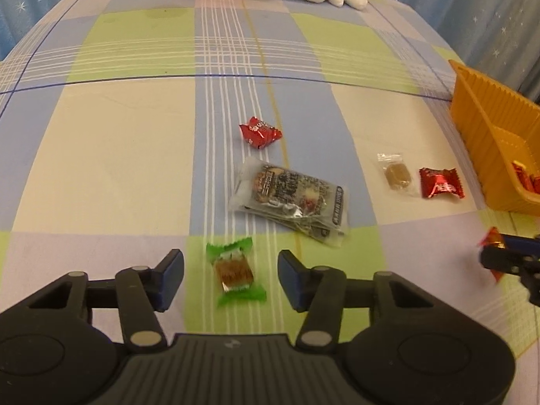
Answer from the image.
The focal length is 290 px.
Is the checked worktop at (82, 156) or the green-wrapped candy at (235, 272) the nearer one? the green-wrapped candy
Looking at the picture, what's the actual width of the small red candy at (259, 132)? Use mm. approximately 30 millimeters
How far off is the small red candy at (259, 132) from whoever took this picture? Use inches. approximately 9 inches
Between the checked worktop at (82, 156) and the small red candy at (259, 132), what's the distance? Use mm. approximately 151 millimeters
